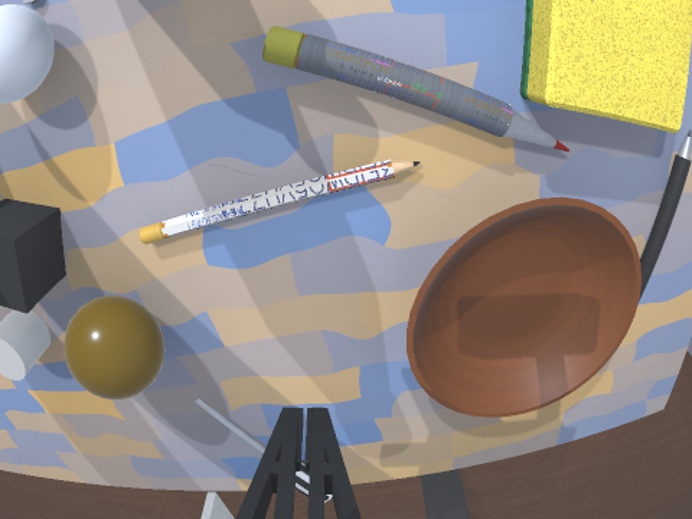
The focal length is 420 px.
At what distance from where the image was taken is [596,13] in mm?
118

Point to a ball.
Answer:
(114, 348)

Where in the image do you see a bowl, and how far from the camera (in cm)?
(524, 307), 19.9 cm

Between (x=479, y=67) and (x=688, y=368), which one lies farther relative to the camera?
(x=688, y=368)

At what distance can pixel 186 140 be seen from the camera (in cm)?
16.3

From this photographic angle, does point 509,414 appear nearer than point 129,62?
No

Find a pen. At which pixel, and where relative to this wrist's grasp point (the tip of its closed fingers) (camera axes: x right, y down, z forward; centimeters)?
[666, 211], offset (17.5, -6.4, 6.7)

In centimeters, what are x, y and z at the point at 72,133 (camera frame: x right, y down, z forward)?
(-12.3, -5.8, 15.7)

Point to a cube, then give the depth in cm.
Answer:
[13, 253], 14.1 cm

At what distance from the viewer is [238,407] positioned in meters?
0.232

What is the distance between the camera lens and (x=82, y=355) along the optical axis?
154 mm

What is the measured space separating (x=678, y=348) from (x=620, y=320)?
109mm

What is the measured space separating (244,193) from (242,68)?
2.08 inches

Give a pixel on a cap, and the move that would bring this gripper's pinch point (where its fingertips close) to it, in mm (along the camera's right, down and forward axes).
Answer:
[16,343], offset (-168, 7, 73)

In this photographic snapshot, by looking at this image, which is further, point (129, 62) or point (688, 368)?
point (688, 368)

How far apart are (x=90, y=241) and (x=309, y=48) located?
0.139 m

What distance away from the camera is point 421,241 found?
18.6 cm

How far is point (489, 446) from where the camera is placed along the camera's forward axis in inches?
10.03

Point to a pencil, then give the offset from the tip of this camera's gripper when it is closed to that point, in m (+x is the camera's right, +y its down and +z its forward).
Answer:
(276, 199), offset (-0.018, -0.064, 0.063)

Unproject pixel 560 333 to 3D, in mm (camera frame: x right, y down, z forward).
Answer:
(114, 39, 203)

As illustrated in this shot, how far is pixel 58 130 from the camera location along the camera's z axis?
0.156m

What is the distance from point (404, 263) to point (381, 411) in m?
0.097

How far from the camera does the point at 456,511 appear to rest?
1.364m
